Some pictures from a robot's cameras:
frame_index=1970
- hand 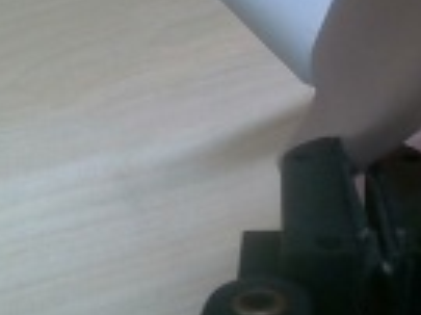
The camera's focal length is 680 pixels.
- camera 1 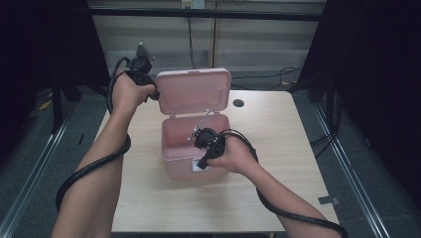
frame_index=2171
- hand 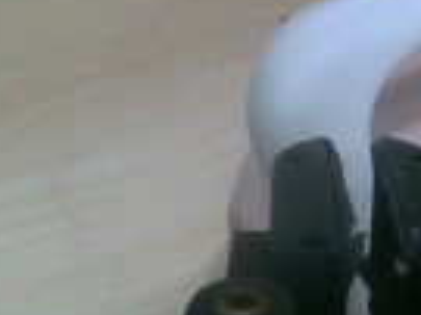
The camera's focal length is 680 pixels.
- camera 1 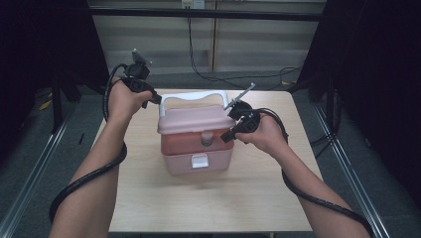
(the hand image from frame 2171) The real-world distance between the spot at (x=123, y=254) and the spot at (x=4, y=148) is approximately 7.3 cm.
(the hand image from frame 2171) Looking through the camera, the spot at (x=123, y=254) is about 31.5 cm away.
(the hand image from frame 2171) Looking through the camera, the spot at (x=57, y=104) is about 33.0 cm away.
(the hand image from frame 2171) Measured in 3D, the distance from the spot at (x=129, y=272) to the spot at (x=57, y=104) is 8.7 cm.
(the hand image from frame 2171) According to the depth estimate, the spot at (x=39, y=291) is 30.8 cm from the camera.
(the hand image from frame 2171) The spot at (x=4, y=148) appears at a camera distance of 32.3 cm.
